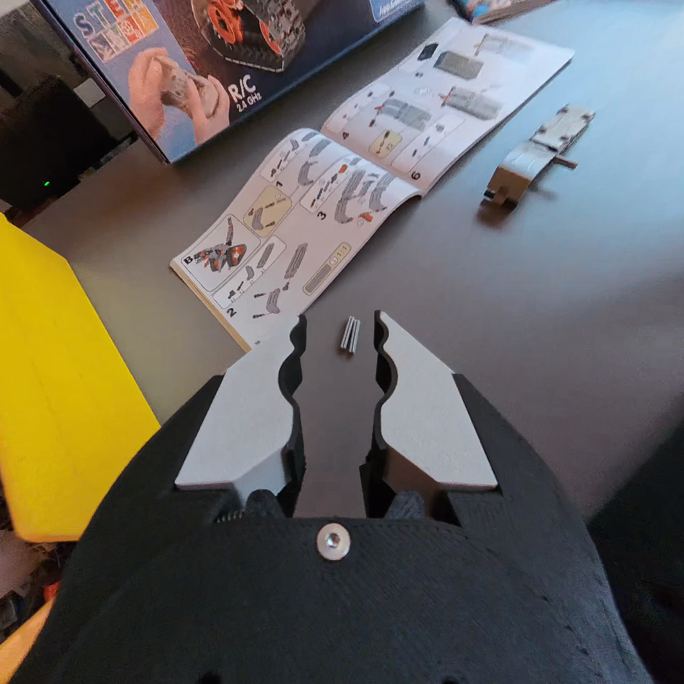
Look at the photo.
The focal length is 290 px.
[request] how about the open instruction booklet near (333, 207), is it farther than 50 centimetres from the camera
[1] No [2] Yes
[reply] [1]
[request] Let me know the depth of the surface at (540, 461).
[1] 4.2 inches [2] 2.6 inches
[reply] [2]
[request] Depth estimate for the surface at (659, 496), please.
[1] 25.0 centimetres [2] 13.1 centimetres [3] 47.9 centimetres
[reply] [2]
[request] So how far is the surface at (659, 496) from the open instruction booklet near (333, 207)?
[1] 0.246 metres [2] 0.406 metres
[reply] [1]
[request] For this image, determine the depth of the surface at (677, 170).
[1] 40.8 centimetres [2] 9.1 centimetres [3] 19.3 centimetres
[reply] [3]
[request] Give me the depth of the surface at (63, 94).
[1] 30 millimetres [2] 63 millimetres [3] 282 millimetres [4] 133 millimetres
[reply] [3]
